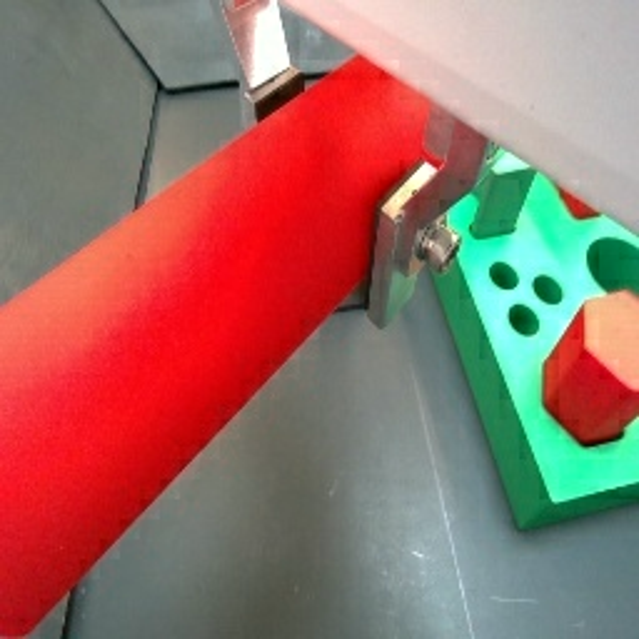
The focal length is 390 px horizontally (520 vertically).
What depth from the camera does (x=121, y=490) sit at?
0.099 metres

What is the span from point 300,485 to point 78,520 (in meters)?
0.199

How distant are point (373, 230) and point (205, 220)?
0.056 m

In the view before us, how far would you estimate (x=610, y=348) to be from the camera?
0.205 meters

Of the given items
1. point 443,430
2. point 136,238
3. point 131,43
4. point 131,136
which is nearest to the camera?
point 136,238

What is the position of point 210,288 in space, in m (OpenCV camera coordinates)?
(-0.027, -0.006, 0.104)

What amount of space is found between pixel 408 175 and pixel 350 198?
0.061 ft

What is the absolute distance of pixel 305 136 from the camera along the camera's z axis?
0.121 m

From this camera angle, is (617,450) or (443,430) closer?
(617,450)

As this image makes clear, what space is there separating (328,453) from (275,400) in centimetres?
5.3

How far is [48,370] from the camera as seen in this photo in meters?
0.089

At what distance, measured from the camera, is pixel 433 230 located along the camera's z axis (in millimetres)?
122

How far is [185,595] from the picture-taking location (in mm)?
250

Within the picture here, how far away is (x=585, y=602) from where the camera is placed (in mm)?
241

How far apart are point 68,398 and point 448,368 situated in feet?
0.930

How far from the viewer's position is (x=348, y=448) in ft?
0.953

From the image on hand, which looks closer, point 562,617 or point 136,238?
point 136,238

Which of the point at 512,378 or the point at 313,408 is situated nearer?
the point at 512,378

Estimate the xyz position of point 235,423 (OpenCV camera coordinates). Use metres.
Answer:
(-0.059, 0.060, 0.303)

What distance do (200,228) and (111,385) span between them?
0.124 feet

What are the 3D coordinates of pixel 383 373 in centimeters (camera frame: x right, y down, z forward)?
(5.8, 3.3, 31.8)

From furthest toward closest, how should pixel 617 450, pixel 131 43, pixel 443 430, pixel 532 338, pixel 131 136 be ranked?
pixel 131 43, pixel 131 136, pixel 443 430, pixel 532 338, pixel 617 450

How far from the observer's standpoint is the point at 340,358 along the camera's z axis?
326 mm
